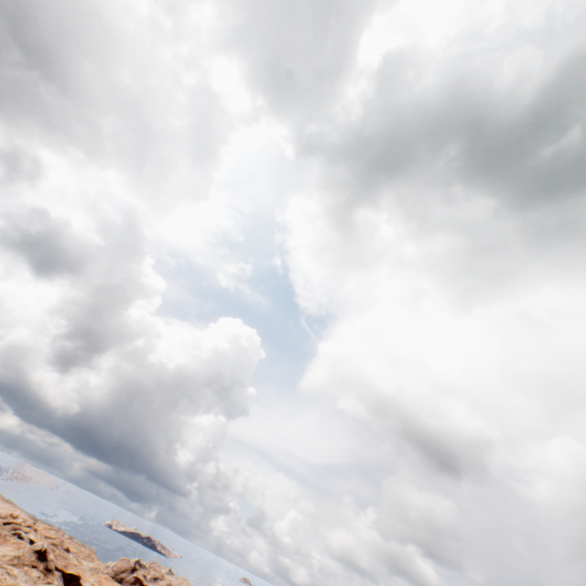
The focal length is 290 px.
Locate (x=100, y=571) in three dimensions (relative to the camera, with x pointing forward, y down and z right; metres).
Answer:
(73.88, 70.30, -48.60)

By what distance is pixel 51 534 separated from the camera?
6469cm

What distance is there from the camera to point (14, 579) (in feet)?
121

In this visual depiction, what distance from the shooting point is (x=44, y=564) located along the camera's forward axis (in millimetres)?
46781

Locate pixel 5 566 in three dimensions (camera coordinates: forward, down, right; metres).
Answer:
(39.06, 36.44, -38.39)

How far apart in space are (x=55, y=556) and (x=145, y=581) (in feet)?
82.5

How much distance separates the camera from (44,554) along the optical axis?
1876 inches

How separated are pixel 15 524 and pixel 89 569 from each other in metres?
22.5

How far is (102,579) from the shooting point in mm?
60938

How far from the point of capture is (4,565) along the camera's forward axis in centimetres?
3922

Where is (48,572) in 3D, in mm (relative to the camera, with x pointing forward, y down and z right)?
(46625, 44512, -38830)

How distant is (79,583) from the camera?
54.3m

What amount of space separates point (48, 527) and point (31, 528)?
12.6 meters

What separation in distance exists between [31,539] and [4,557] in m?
10.7

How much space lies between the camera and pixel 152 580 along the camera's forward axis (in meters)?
78.5

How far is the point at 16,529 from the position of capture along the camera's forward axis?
5450cm
